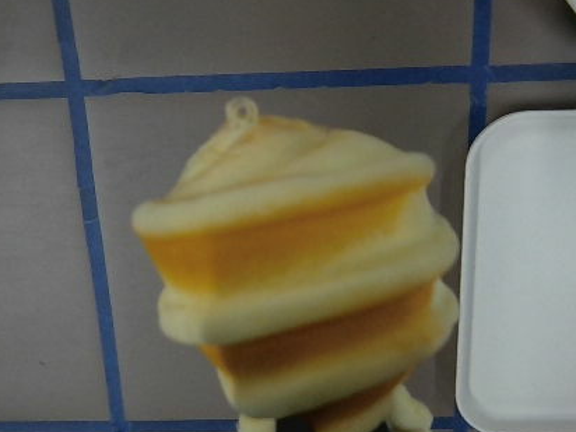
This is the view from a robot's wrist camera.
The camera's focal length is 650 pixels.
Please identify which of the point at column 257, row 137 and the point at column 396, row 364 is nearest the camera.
Going with the point at column 257, row 137.
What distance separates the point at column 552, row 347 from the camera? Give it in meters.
Its depth is about 0.434m.
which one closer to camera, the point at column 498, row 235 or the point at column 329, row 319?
The point at column 329, row 319 is closer to the camera.
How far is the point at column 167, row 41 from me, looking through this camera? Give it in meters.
Roughly 0.372m.
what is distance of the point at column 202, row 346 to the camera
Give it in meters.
Looks like 0.131m.
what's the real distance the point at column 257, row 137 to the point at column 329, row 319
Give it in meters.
Estimated: 0.040m.
